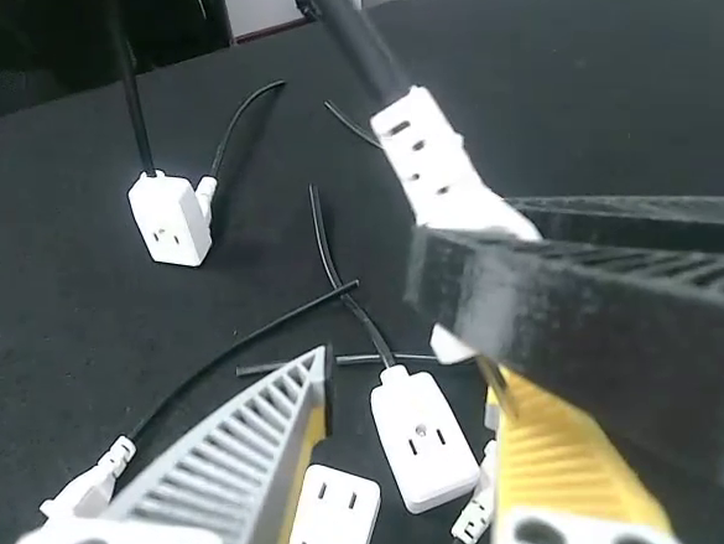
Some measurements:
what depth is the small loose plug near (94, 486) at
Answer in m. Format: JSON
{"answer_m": 0.230}

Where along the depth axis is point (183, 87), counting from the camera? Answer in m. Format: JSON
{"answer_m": 0.425}

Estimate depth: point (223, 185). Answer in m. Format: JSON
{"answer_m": 0.358}

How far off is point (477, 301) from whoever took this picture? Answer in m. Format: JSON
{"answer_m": 0.083}

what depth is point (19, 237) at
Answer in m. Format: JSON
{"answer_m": 0.335}

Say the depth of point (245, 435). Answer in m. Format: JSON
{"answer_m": 0.096}

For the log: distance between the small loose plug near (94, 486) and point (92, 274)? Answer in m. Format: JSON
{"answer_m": 0.129}

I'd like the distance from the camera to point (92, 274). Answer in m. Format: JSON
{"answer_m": 0.316}

